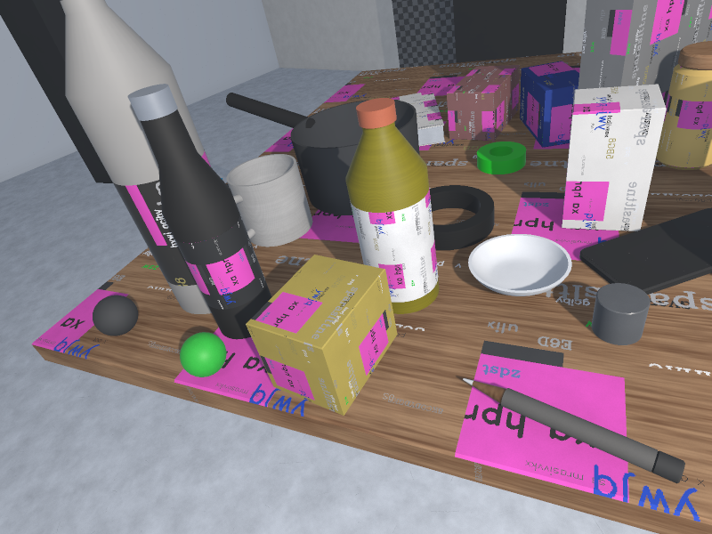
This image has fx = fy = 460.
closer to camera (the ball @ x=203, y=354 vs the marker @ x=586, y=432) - The marker
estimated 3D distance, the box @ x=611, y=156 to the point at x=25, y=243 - 2.559 meters
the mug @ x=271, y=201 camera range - 0.541 meters
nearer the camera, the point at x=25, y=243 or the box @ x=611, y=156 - The box @ x=611, y=156
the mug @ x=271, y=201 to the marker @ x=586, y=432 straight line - 0.395 meters
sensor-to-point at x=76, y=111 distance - 0.375 meters
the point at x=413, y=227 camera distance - 0.382 meters
